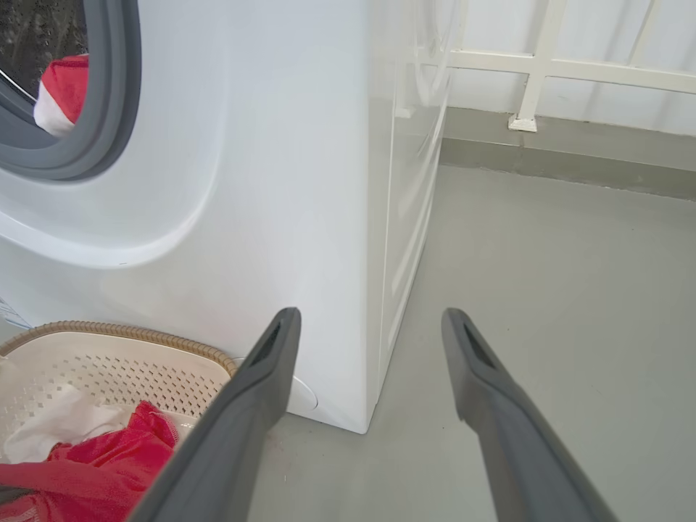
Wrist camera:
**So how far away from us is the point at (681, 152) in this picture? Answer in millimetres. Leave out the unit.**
867

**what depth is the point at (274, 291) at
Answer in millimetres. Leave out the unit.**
275

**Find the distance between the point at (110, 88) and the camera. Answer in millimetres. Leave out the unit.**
225

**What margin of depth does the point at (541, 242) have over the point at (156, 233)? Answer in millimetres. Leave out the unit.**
418

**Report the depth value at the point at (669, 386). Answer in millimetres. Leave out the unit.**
464

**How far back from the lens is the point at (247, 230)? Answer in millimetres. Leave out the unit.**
242

